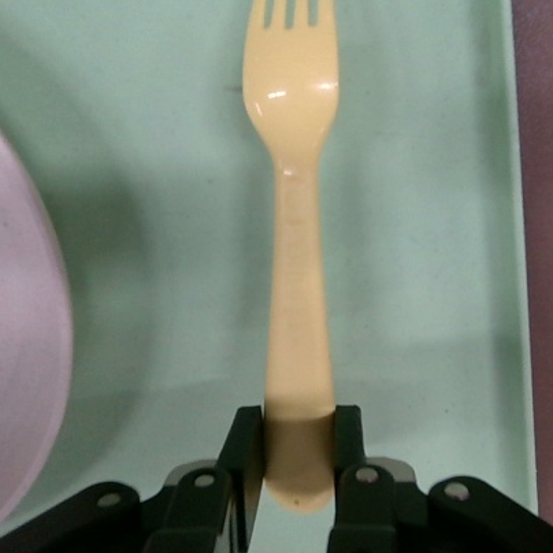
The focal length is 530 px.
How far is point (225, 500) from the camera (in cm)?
11.0
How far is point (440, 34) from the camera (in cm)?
16.0
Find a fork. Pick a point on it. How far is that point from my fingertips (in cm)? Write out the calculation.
Where the fingertips would meet: pixel (298, 435), depth ≈ 16.4 cm
Fork: pixel (294, 226), depth ≈ 15.2 cm
Ahead = object depth - fingertip depth = 15.2 - 16.4 = -1.2 cm
Right of the fingertips ≈ 0.0 cm
Down from the fingertips ≈ -6.4 cm
Straight-line distance = √(ahead² + right² + down²) = √((-1.2)² + 0.0² + (-6.4)²) = 6.5 cm
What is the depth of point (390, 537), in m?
0.090
